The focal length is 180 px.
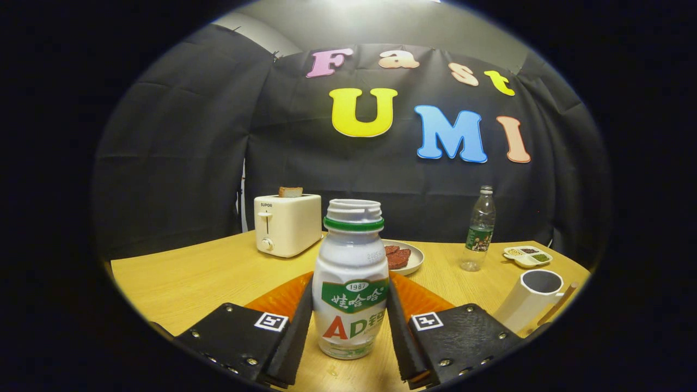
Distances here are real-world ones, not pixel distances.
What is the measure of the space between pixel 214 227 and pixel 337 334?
899 mm

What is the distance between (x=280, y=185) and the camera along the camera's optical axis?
811 mm

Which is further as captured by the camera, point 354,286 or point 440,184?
point 440,184

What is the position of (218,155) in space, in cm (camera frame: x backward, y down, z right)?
(-66.2, -26.5, -66.5)

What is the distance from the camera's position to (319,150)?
770 mm

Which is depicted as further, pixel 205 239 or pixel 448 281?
pixel 205 239

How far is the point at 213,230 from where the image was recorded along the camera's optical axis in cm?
67.3

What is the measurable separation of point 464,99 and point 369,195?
759 mm

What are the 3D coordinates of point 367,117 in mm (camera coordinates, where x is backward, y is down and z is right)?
(-730, -450, 60)

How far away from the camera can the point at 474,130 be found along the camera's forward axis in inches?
24.80

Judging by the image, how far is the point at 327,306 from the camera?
0.099 meters

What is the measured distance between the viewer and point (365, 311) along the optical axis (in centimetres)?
9.7

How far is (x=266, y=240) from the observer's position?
0.371 metres

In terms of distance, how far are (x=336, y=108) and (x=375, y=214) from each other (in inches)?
32.95

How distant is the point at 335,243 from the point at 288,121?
90.6 centimetres

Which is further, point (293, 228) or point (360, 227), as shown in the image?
point (293, 228)

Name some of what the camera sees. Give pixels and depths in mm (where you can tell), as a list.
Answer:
- bottle (351, 283): 96 mm
- table (185, 277)

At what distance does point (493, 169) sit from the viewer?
62.7cm
